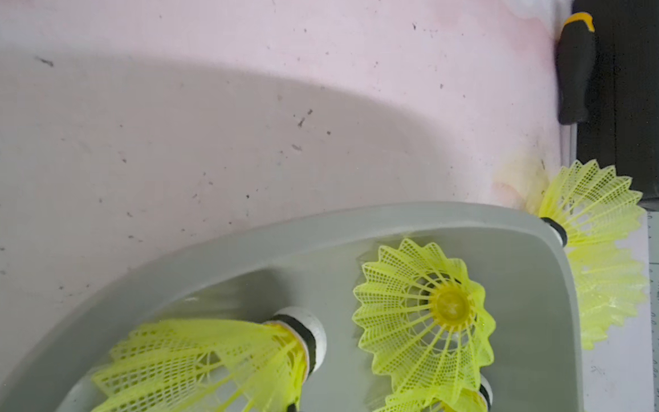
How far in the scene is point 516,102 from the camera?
318 millimetres

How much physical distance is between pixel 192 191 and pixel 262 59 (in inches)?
2.43

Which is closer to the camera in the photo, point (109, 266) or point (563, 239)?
point (109, 266)

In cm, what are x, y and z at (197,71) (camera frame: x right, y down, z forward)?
(-5.0, -4.7, 14.1)

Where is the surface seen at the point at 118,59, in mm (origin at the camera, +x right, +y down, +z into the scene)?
(-71, -46, 123)

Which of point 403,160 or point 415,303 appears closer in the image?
point 415,303

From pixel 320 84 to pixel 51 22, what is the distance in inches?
4.26

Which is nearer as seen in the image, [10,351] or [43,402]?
[43,402]

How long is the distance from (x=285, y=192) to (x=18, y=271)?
9.8 centimetres

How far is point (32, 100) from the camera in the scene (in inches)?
4.16

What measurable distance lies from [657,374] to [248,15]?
0.742 m

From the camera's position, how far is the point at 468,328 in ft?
0.558

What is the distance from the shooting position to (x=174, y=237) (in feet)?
0.430

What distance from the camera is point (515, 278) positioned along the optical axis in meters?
0.212

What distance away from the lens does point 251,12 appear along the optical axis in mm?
159

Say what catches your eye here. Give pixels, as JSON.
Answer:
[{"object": "shuttlecock", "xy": [210, 387]}]

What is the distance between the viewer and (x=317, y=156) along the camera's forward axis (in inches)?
7.04

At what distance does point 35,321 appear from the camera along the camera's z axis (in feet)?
0.337
